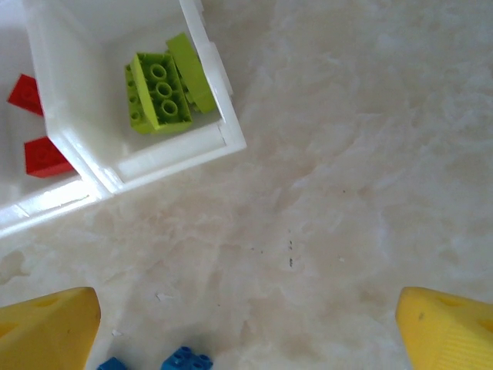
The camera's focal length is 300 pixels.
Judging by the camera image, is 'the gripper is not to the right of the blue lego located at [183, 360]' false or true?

false

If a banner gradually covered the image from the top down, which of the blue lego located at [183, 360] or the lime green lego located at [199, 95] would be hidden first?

the lime green lego

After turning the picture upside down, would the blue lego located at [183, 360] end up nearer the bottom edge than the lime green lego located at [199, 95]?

no

